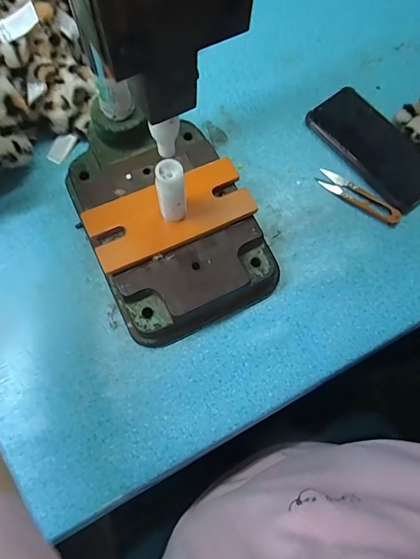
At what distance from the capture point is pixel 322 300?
406 mm

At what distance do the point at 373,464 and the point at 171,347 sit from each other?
0.657 ft

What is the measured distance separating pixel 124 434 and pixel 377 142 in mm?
431

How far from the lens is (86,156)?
41.2 centimetres

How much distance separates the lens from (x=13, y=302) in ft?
1.275

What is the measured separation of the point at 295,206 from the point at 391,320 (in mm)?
162

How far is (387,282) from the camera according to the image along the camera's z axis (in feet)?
1.362

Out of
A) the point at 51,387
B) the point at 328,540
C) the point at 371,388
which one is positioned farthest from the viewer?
the point at 371,388

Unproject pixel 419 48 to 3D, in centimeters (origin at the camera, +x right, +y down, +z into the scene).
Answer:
(28.7, -31.8, 52.3)

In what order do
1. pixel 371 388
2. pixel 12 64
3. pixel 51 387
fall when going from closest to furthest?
pixel 51 387 < pixel 12 64 < pixel 371 388

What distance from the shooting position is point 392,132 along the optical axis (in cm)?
46.5

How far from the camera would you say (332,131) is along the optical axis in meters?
0.459

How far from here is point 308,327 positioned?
39.5cm

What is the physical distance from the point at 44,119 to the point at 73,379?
296mm

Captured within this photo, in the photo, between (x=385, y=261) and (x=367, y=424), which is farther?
(x=367, y=424)

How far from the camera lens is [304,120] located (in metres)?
0.476

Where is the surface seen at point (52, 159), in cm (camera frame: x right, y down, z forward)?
(-18.3, -14.0, 44.4)

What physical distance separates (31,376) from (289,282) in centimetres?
27.7

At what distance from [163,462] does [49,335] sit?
0.543ft

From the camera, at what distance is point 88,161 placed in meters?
0.412

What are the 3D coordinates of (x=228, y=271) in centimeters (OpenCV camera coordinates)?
(1.8, -0.7, 36.7)

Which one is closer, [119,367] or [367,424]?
[119,367]

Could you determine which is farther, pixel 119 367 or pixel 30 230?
pixel 30 230
